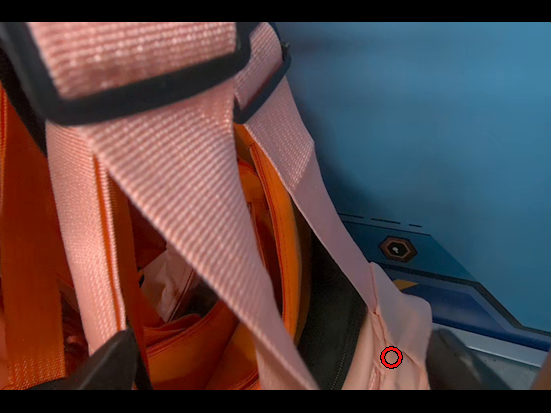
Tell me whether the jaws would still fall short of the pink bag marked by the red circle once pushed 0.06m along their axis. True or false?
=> true
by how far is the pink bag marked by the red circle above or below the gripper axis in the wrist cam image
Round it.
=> Roughly 0.13m down.
